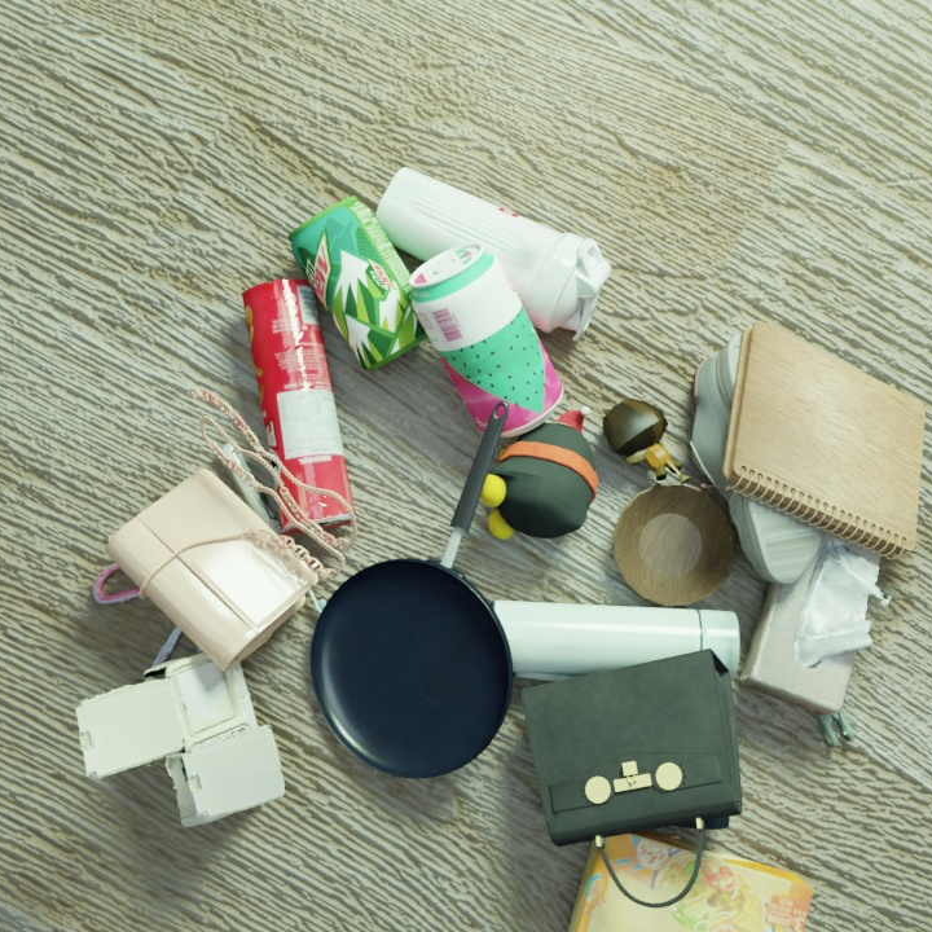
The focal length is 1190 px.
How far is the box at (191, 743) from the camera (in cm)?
99.3
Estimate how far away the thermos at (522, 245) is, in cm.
112.2
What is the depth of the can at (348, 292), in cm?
109.9
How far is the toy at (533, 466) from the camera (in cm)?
110.3
